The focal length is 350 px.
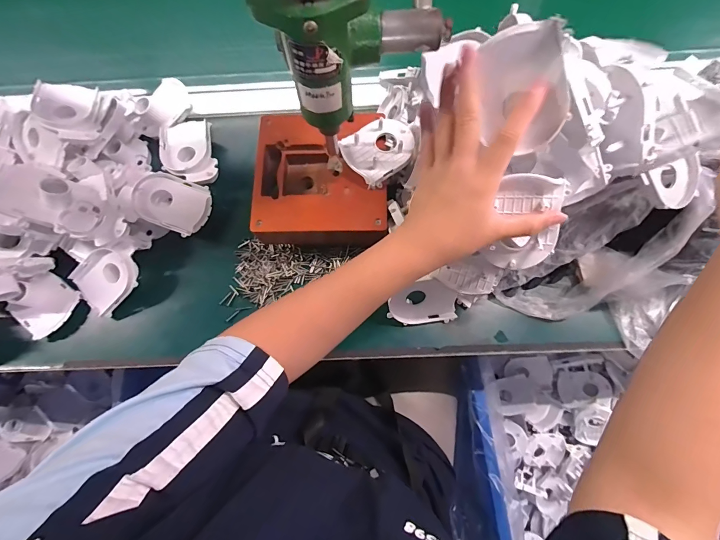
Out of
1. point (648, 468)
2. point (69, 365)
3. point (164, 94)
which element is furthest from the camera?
point (164, 94)

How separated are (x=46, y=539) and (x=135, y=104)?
48.9cm

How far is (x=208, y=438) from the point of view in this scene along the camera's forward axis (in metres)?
0.240

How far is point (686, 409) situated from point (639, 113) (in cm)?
22.3

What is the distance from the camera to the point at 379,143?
396 mm

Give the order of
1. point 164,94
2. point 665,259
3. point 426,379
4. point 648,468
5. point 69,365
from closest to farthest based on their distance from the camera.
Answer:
point 648,468 < point 665,259 < point 69,365 < point 164,94 < point 426,379

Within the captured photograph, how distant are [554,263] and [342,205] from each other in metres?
0.253

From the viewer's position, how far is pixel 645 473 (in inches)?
9.99

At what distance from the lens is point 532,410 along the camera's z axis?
2.061 feet

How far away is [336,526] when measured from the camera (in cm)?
23.3

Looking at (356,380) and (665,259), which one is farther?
(356,380)

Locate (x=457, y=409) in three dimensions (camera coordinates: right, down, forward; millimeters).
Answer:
(164, 236, 585)

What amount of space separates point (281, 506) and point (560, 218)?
0.953 ft

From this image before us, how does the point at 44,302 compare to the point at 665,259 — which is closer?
the point at 665,259

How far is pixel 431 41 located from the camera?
0.255m

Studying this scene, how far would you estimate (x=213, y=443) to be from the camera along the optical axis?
0.797 ft

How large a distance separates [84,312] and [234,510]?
0.353 m

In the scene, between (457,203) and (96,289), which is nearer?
(457,203)

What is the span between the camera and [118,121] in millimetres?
448

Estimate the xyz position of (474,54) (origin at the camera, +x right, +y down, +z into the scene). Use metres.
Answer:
(0.079, -0.147, 0.237)

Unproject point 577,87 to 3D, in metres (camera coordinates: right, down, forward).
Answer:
(0.149, -0.125, 0.238)

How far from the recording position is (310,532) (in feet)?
0.736

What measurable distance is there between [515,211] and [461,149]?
0.073 m
